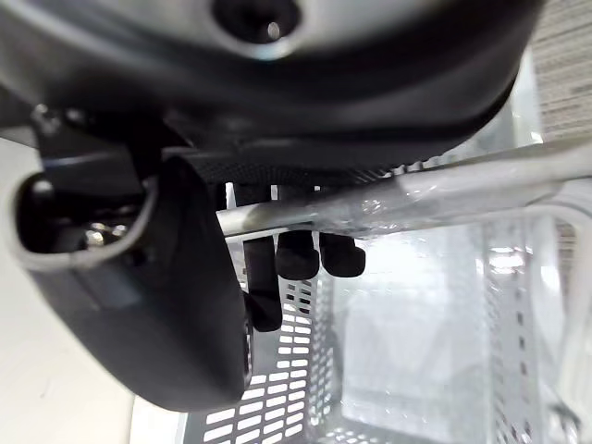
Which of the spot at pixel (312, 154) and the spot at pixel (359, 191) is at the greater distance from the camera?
the spot at pixel (359, 191)
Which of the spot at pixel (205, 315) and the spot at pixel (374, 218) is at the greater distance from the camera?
the spot at pixel (374, 218)
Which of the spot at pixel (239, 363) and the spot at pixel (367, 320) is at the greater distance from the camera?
the spot at pixel (367, 320)
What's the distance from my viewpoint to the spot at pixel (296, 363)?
35.9 cm
